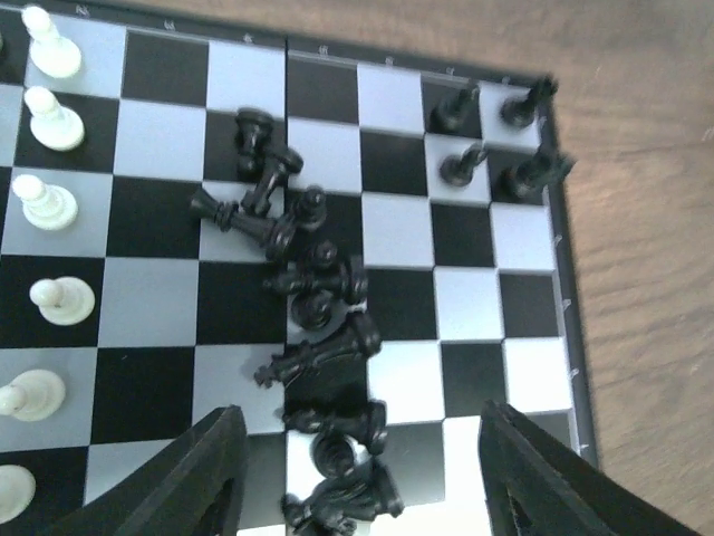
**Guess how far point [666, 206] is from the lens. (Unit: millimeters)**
approximately 262 mm

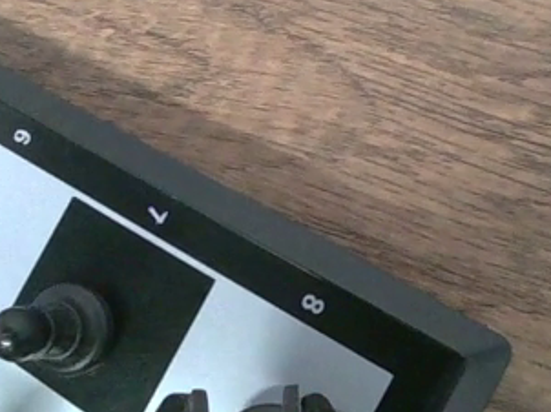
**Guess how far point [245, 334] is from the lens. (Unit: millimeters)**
approximately 120 mm

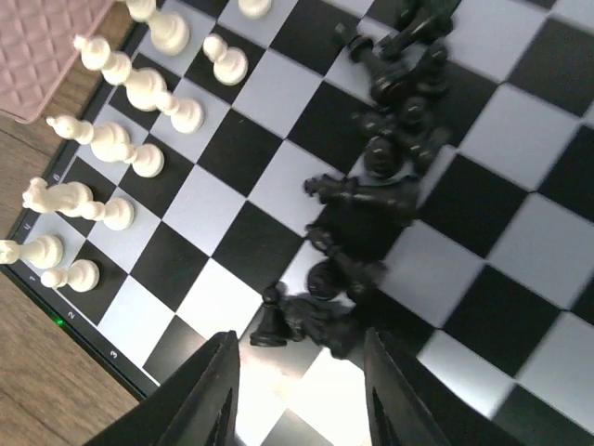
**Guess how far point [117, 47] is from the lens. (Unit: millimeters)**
approximately 190 mm

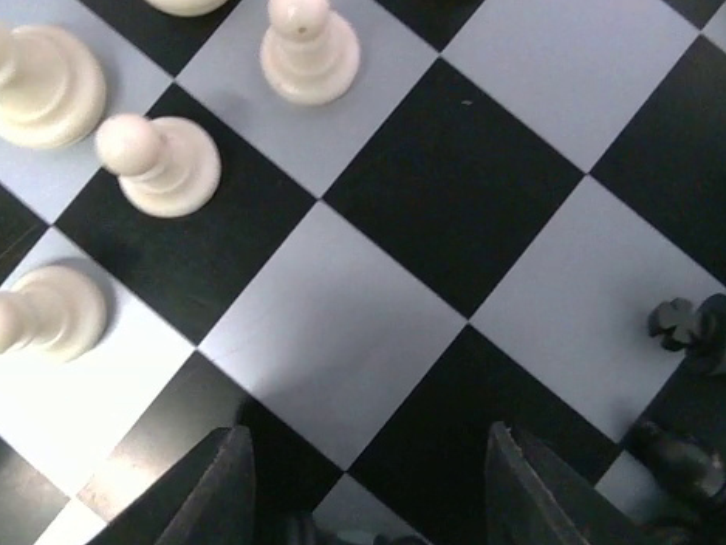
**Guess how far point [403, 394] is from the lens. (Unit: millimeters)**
approximately 99 mm

